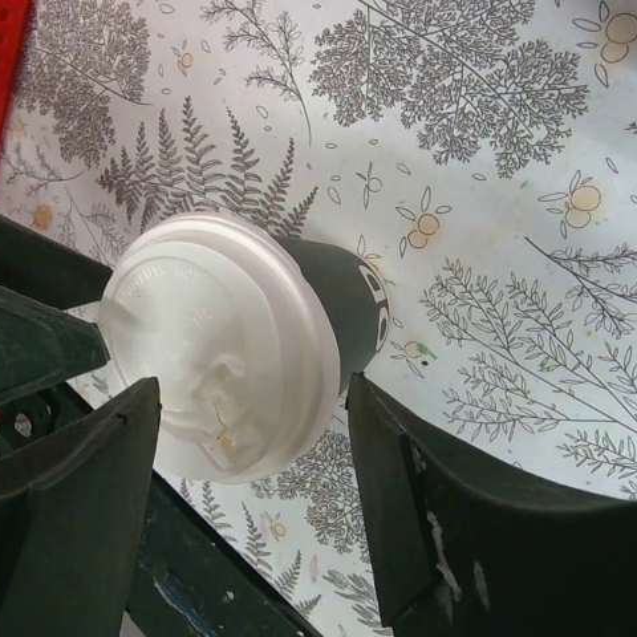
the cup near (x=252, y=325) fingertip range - 1.9 centimeters
